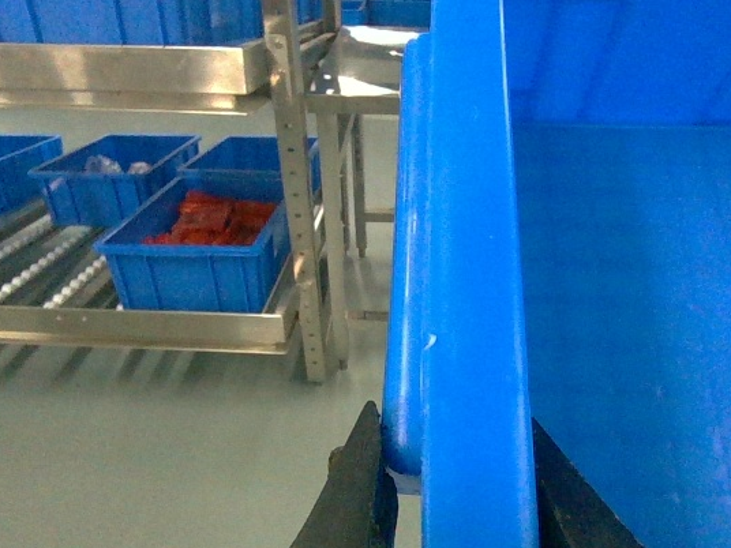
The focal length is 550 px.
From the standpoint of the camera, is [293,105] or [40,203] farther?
[40,203]

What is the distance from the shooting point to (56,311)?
1195 millimetres

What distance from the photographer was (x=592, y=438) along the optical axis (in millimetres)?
222

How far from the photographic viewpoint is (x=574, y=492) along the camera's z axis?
0.232 ft

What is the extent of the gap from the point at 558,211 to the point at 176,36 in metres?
0.78

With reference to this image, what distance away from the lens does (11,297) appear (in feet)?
4.31

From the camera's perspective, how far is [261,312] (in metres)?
1.18

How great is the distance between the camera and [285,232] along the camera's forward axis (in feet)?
4.37

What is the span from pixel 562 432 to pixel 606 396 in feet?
0.09

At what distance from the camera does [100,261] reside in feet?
4.75

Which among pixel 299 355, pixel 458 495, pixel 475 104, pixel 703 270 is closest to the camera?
pixel 458 495

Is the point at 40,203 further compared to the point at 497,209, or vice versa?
the point at 40,203

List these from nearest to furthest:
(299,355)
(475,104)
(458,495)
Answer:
(458,495) → (475,104) → (299,355)

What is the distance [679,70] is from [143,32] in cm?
82.4

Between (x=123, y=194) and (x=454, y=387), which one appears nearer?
(x=454, y=387)

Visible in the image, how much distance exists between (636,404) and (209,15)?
94.3 cm

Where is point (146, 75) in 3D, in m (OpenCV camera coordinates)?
(-0.342, -0.312, 0.896)

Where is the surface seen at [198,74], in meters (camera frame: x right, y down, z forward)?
(-0.261, -0.314, 0.892)

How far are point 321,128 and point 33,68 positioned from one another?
0.49 metres

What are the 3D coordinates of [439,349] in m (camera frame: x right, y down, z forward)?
(0.011, 0.011, 0.077)

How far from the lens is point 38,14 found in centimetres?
86.5

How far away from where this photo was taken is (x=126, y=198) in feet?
5.24

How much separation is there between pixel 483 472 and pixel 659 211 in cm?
24.8
